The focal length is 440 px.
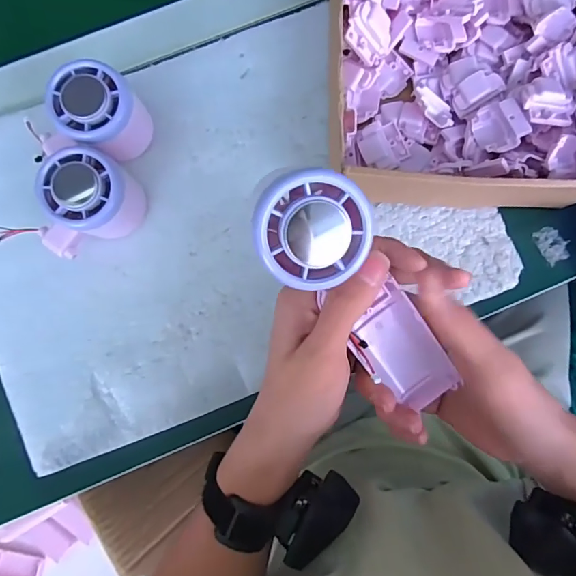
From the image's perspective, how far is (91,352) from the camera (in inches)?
14.08

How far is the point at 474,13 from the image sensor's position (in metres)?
0.312

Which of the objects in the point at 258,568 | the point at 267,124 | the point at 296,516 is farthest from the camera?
the point at 267,124

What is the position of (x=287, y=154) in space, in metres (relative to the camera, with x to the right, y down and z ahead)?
(0.001, -0.108, 0.358)

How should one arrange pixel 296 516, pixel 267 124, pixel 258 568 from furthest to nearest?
pixel 267 124 > pixel 258 568 > pixel 296 516

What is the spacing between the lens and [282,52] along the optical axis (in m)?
0.360

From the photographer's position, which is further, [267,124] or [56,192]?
[267,124]

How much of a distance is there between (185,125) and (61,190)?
108 millimetres

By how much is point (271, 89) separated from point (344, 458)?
1.131ft

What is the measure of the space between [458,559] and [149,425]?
9.35 inches

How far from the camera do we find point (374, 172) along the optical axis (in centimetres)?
27.7

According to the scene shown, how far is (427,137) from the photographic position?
1.098 ft

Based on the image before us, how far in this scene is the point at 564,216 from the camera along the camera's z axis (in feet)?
1.135

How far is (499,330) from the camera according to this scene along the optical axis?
52.5 centimetres

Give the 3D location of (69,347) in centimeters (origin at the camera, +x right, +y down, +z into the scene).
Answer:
(-16.5, 4.5, 36.0)

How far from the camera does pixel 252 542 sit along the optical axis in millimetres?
291

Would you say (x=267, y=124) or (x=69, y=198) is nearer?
(x=69, y=198)

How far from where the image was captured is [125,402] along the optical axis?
1.178 ft

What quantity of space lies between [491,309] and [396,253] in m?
0.157

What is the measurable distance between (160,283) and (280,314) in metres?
0.148

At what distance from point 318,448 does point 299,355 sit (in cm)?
26.0

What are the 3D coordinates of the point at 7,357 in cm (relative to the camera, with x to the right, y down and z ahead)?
(-21.1, 5.2, 36.2)
